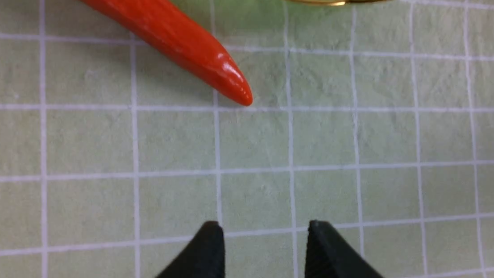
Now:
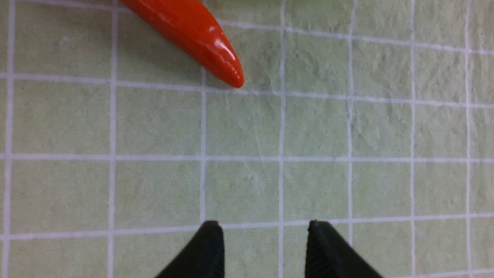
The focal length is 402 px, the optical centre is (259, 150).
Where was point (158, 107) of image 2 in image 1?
[175, 127]
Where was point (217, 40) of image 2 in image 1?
[225, 65]
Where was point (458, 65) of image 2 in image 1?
[459, 73]
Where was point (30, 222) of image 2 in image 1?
[65, 236]
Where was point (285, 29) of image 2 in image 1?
[289, 50]
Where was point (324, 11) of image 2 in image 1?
[324, 30]
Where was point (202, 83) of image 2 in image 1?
[214, 103]
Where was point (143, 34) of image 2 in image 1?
[159, 62]
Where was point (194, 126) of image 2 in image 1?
[209, 142]
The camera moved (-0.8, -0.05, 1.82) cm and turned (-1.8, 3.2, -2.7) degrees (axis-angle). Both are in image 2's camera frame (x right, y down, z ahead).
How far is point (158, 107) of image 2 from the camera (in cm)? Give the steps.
In image 1: (175, 127)
Lens distortion: small
With the camera's turn undone = (175, 127) rotated by (1.8, -3.2, 2.7) degrees = (153, 109)
Disparity in x = 153 − 158 = -5 px, too small to triangulate
Depth ≈ 22.4 cm
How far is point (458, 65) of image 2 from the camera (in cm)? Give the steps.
In image 1: (459, 73)
Lens distortion: small
With the camera's turn undone = (459, 73) rotated by (1.8, -3.2, 2.7) degrees = (436, 71)
Disparity in x = 436 − 458 = -22 px
Pixels from centre = 436 − 259 = 177 px
Depth = (focal length × move right − pixels from centre × move ahead) ÷ disparity = (402 × (-0.8) − 177 × 1.82) ÷ (-22) = (-321.6 − 322.14) ÷ (-22) = -643.74 ÷ (-22) = 29.3 cm
